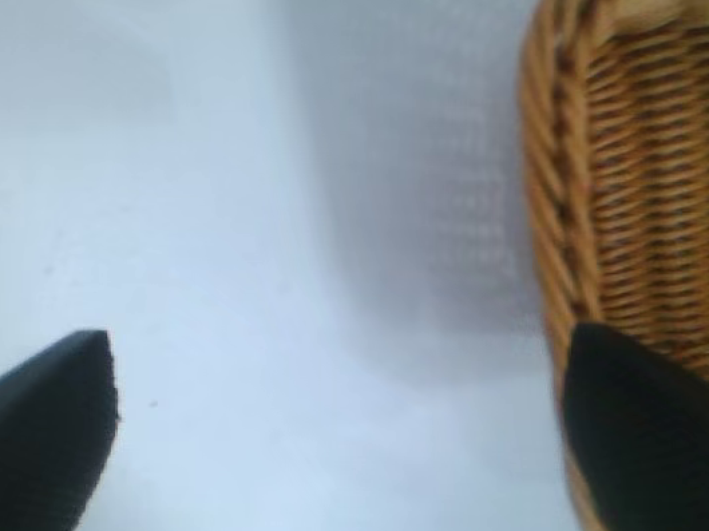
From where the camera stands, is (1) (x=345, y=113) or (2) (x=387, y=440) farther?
(2) (x=387, y=440)

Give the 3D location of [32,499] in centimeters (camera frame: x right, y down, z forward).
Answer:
(-4.4, 3.2, 9.6)

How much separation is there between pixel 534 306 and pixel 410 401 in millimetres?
63

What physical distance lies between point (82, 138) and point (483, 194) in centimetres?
14.5

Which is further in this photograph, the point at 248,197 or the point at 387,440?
the point at 387,440

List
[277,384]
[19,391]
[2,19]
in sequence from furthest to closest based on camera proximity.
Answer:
1. [277,384]
2. [2,19]
3. [19,391]

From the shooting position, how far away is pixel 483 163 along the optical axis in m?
0.25

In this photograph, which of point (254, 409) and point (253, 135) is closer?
point (253, 135)

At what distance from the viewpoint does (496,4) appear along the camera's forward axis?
9.03 inches

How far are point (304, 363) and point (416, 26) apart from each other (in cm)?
13.4

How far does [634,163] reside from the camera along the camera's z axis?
9.40 inches

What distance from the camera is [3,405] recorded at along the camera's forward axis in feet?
0.30

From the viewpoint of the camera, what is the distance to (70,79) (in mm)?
234

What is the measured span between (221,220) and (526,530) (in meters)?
0.19

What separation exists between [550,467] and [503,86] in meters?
0.16

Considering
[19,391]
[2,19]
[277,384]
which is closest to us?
[19,391]

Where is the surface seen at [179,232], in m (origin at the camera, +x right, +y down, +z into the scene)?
(-0.065, -0.012, 0.255)

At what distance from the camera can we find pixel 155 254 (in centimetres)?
25.8

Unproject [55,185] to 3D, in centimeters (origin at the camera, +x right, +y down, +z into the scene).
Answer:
(-10.7, -2.9, 24.8)

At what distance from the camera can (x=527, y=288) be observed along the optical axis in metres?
0.27

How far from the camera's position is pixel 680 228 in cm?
24.8

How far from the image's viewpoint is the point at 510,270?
0.26 metres

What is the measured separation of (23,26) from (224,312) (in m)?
0.12
